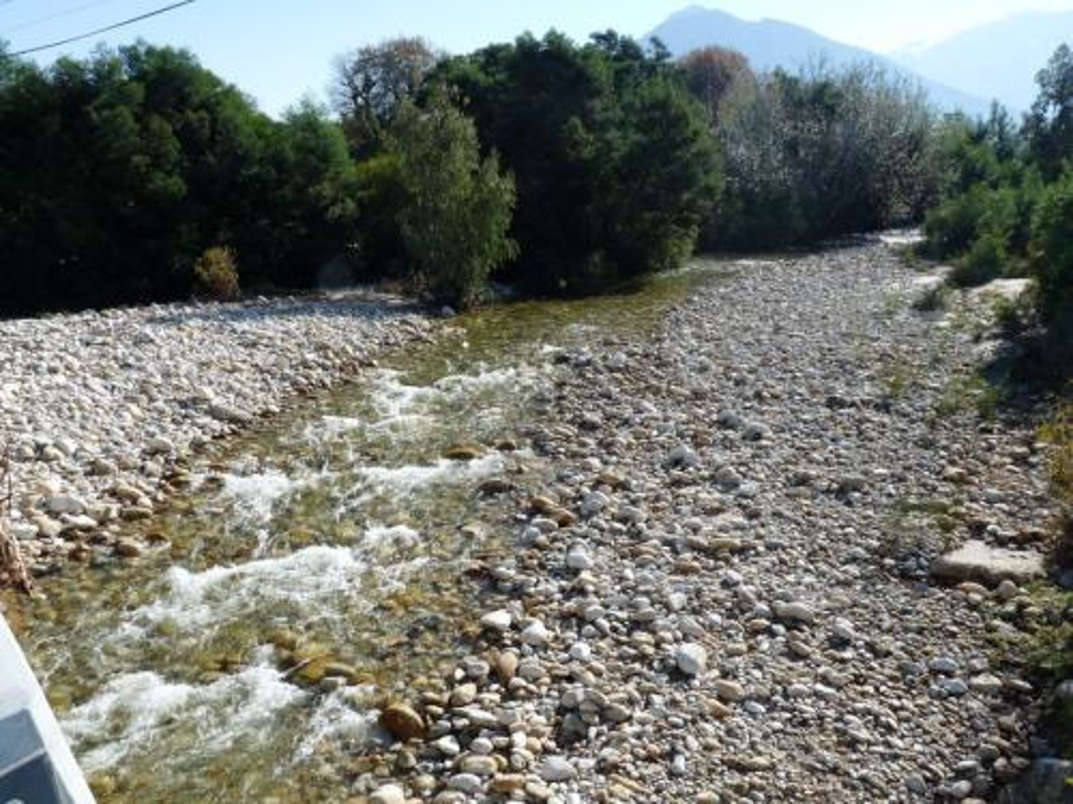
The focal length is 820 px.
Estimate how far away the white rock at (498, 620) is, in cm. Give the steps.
Opposite edges: (480, 620), (512, 620)
True size: about 21.3 cm
Size in the image = 512 - 480 = 32 px
Depth = focal length * true size / size in the image = 820 * 21.3 / 32 = 545.8 cm
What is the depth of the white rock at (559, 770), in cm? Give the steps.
Opposite edges: (539, 769), (575, 769)
True size: about 17.8 cm
Size in the image = 575 - 539 = 36 px
Depth = focal length * true size / size in the image = 820 * 17.8 / 36 = 405.4 cm
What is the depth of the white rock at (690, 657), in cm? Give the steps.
Opposite edges: (693, 642), (693, 677)
True size: about 20.4 cm
Size in the image = 677 - 642 = 35 px
Depth = focal length * true size / size in the image = 820 * 20.4 / 35 = 477.9 cm
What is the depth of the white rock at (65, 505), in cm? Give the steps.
Opposite edges: (45, 505), (86, 507)
True size: about 34.8 cm
Size in the image = sqrt((86 - 45)^2 + (507 - 505)^2) = 41 px
Depth = focal length * true size / size in the image = 820 * 34.8 / 41 = 696.0 cm
